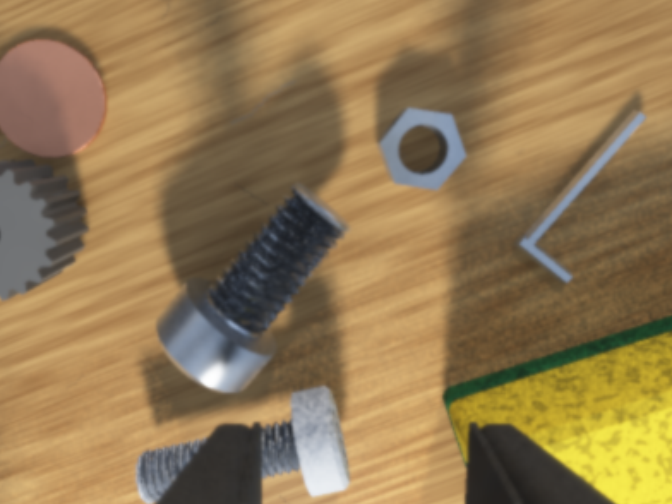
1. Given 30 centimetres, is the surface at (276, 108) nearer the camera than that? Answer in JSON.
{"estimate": true}
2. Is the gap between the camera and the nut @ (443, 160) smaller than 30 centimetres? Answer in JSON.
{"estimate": true}
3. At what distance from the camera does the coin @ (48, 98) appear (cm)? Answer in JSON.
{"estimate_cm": 12.1}
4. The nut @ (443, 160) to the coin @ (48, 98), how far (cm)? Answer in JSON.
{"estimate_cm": 8.8}
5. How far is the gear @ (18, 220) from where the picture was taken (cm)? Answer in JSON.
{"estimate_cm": 11.1}
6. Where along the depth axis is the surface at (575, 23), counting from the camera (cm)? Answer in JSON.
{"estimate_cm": 12.4}
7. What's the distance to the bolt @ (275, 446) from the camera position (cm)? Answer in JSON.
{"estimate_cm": 12.7}
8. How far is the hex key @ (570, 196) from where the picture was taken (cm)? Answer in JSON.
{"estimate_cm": 12.9}
